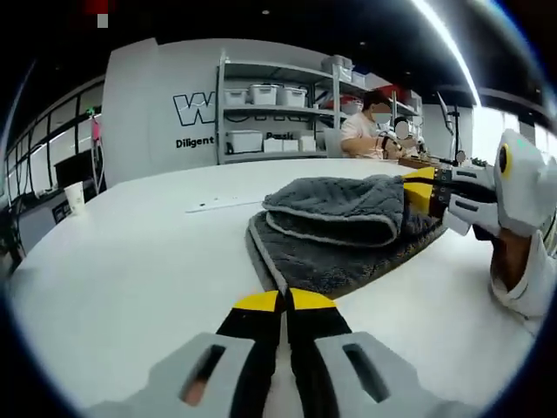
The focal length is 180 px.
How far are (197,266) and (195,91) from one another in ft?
8.752

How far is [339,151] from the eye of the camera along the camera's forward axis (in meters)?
1.531

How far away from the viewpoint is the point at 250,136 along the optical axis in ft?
6.901

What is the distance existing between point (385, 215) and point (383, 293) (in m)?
0.068

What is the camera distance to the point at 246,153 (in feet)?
6.770

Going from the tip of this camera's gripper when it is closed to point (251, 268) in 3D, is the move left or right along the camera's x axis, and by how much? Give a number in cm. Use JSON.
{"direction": "left", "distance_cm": 2.5}

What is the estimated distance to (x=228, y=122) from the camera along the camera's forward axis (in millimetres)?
2284

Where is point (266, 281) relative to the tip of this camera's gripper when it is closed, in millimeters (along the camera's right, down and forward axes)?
(-10, 9, 17)

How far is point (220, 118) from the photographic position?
1674mm

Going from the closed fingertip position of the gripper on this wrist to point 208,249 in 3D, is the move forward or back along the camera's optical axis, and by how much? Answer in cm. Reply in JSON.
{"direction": "forward", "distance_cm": 6.3}

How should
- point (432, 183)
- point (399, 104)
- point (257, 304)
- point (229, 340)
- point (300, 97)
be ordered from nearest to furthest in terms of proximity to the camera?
1. point (229, 340)
2. point (257, 304)
3. point (432, 183)
4. point (300, 97)
5. point (399, 104)

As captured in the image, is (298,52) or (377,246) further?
(298,52)

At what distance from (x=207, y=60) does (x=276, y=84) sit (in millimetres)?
1118

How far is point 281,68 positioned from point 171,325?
2.494 metres

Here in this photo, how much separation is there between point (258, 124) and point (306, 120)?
832 millimetres

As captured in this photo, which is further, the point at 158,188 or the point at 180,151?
the point at 180,151

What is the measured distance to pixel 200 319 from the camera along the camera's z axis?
0.336 ft

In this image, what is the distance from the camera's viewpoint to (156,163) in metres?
2.016

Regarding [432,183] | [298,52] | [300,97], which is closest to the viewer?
[432,183]

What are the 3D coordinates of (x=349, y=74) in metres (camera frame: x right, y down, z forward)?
(1.048, -2.083, 2.147)

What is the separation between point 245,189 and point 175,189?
0.692 feet

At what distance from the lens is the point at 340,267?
14.6 cm

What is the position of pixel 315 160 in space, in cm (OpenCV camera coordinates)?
(18.2, -26.0, 96.1)

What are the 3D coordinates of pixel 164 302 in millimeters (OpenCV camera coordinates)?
(-93, 74, 110)

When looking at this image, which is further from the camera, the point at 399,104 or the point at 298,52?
the point at 399,104

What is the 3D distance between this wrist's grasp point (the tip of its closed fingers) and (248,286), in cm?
3.1

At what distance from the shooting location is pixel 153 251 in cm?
17.4
